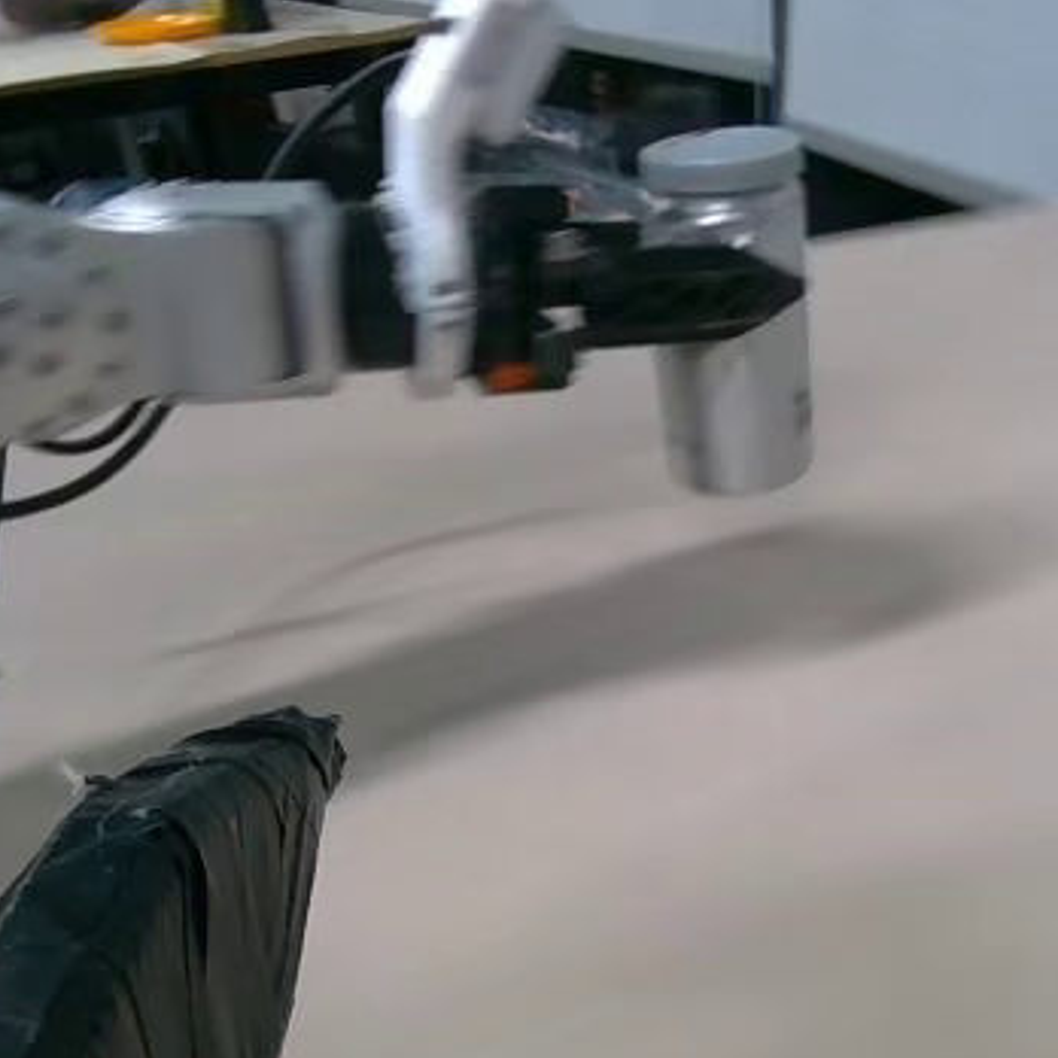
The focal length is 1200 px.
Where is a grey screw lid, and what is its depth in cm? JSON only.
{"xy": [734, 159], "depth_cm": 36.0}
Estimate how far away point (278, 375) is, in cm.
33.3
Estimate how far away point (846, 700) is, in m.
0.377
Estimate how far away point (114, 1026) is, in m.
0.061
